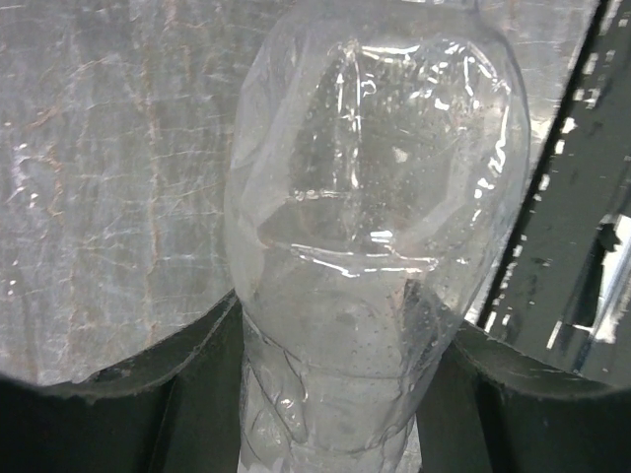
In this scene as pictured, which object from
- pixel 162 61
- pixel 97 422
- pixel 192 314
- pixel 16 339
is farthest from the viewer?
pixel 16 339

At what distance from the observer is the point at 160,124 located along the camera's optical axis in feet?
0.850

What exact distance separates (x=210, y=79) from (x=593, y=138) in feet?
0.717

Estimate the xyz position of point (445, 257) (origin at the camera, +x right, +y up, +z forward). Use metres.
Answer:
(0.077, -0.013, 0.248)

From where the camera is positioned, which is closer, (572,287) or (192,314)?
(572,287)

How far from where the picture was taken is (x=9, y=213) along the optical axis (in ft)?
0.925

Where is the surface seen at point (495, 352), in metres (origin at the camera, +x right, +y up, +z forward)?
(0.037, -0.024, 0.085)

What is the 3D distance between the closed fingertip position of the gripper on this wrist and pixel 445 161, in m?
0.132

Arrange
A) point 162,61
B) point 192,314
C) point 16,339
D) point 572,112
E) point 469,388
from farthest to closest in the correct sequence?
point 16,339
point 192,314
point 162,61
point 572,112
point 469,388

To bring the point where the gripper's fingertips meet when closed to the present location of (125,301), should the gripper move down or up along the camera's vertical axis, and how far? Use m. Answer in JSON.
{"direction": "down", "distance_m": 0.022}

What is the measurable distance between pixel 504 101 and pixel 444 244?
0.283 feet

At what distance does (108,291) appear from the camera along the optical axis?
0.280 metres

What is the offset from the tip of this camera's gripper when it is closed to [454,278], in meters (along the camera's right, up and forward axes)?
(0.075, -0.006, 0.098)

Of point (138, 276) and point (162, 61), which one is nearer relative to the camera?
point (162, 61)

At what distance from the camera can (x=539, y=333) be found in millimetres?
244

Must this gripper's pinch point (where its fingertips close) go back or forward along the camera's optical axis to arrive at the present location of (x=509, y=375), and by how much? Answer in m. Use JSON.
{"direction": "back", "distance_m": 0.078}

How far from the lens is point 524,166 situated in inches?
9.17

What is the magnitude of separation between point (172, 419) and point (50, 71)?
270 mm

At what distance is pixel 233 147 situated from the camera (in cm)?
25.4

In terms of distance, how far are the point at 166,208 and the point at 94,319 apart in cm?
9.1

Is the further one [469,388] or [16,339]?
[16,339]

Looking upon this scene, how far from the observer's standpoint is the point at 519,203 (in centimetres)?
23.7

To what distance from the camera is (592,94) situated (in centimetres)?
22.2

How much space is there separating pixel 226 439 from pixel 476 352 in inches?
2.49

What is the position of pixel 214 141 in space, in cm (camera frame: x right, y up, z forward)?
(-5.9, 5.6, 25.6)

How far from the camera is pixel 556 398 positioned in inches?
1.86

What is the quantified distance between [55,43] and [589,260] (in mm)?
338
